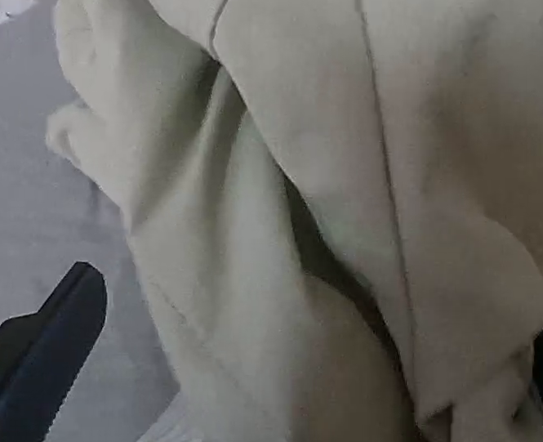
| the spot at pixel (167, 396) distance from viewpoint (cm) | 14.5 |
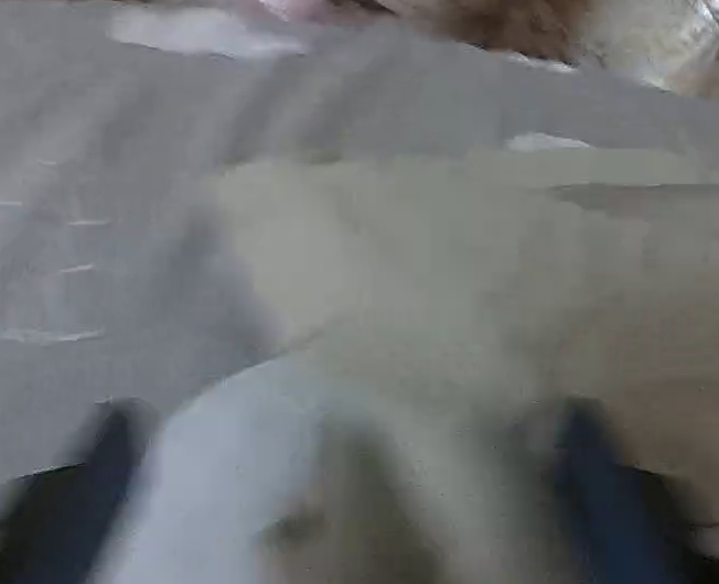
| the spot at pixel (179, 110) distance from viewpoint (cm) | 22.9 |
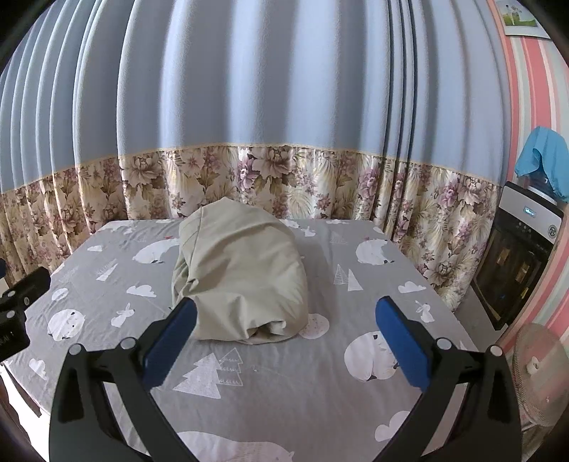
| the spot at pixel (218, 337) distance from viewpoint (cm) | 27.8 |
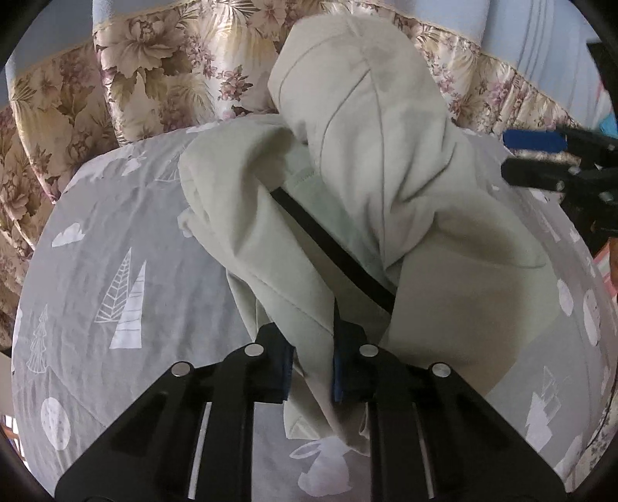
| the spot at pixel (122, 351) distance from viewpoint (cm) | 12.5 |
